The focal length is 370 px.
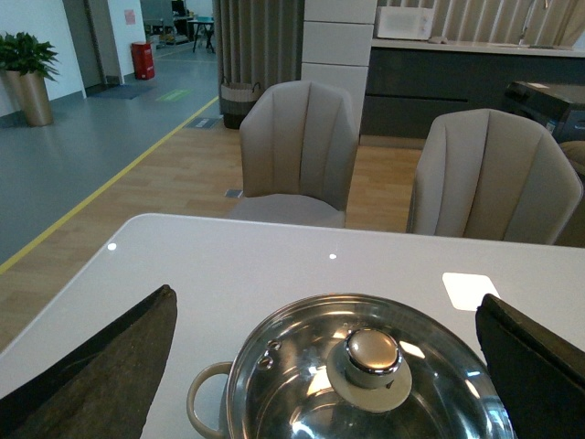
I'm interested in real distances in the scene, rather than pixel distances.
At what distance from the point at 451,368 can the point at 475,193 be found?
989mm

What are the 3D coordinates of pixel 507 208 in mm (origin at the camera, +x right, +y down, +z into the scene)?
(711, -55, 1190)

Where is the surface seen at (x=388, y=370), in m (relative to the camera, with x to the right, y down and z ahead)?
(0.073, 0.110, 0.273)

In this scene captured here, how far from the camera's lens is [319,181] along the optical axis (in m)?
1.593

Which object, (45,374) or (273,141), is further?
(273,141)

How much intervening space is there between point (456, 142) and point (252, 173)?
81.7 cm

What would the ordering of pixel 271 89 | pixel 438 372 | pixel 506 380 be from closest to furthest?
pixel 506 380 < pixel 438 372 < pixel 271 89

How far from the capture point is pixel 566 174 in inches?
41.54

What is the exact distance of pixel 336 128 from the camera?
1455 mm

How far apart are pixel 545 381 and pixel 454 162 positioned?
1192 mm

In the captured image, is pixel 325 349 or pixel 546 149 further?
pixel 546 149

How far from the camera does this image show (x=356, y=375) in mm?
278

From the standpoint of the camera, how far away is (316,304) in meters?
0.403

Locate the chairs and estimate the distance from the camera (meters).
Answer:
(297, 147), 1.576 meters

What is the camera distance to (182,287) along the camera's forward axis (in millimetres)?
647

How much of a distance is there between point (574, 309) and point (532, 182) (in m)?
0.627

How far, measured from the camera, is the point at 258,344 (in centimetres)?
36.7

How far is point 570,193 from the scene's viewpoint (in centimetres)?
105.0
